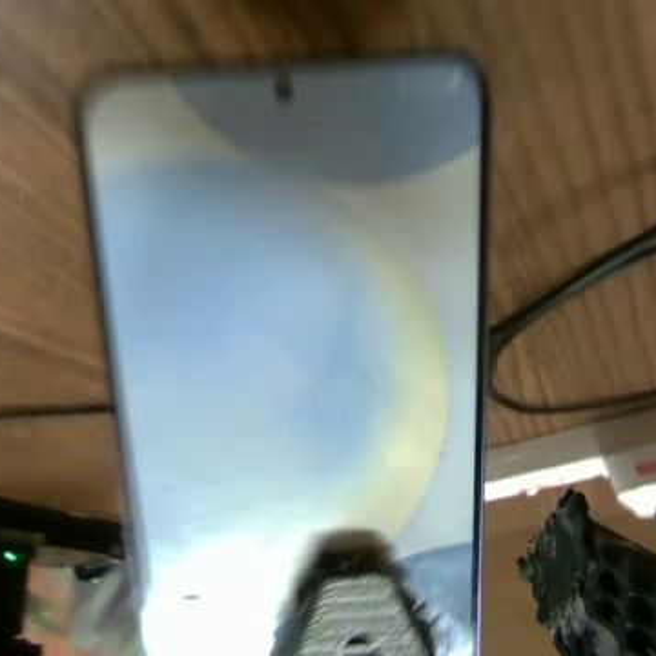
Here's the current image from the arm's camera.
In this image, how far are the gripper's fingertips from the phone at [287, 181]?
2.4 in
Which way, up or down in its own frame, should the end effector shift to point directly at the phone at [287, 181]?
up
